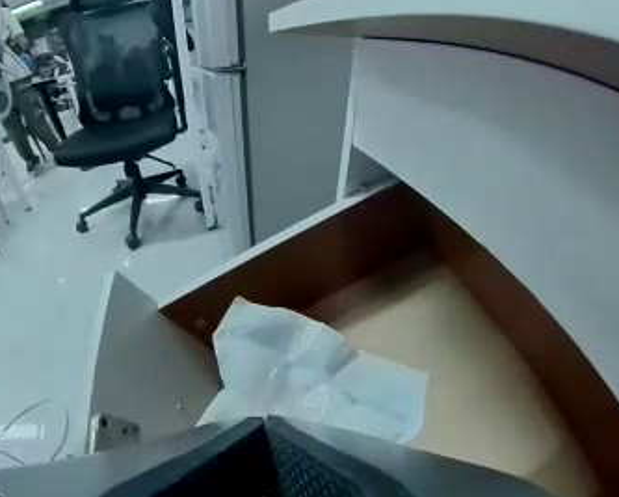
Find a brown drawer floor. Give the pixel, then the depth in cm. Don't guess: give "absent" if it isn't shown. (473, 356), 21.1 cm
